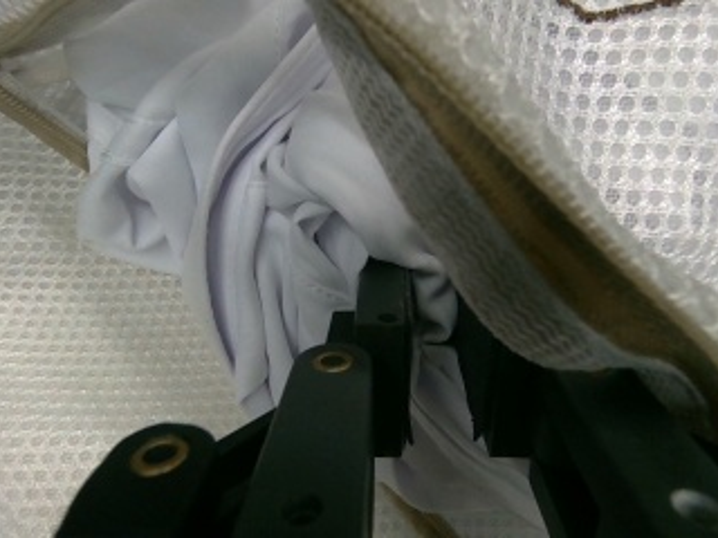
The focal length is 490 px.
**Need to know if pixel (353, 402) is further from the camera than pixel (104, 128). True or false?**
false

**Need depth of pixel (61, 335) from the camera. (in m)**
0.133

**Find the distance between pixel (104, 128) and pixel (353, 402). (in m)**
0.104

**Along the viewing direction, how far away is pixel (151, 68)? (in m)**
0.123

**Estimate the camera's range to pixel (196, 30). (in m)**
0.120

